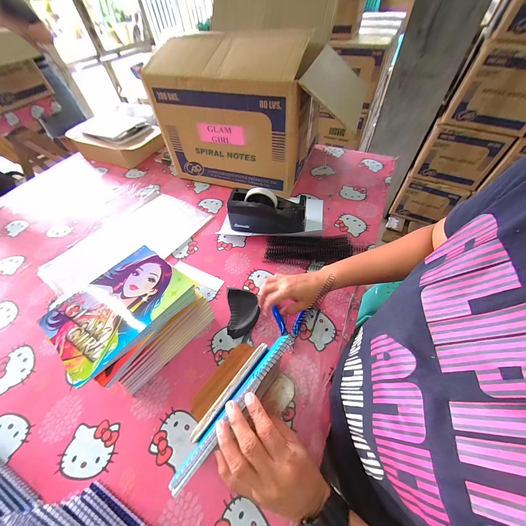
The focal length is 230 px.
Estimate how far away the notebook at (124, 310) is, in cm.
37.4
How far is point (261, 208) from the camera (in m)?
0.555
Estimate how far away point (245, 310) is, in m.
0.459
